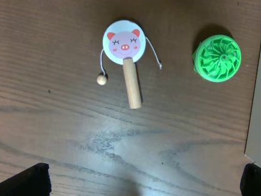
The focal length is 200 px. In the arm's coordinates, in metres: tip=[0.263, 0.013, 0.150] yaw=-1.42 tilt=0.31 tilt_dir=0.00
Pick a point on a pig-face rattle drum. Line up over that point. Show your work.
Pig-face rattle drum: at (124, 44)
Spot straight below the gripper: (136, 110)
Error right in the image ≈ -0.013 m
Error up in the image ≈ 0.079 m
Image right, in the arm's axes = (cos(yaw), sin(yaw)) = (cos(-1.42), sin(-1.42)) = (0.150, -0.989)
Image up, in the arm's axes = (-sin(yaw), cos(yaw)) = (0.989, 0.150)
Move = error right * image right + error up * image up = -0.013 * (0.150, -0.989) + 0.079 * (0.989, 0.150) = (0.076, 0.025) m
Goal = tip + move = (0.263, 0.013) + (0.076, 0.025) = (0.339, 0.038) m
Distance to move = sqrt(0.076^2 + 0.025^2) = 0.080 m
Lined up already (within 0.02 m)? 0.080 >= 0.02, so no
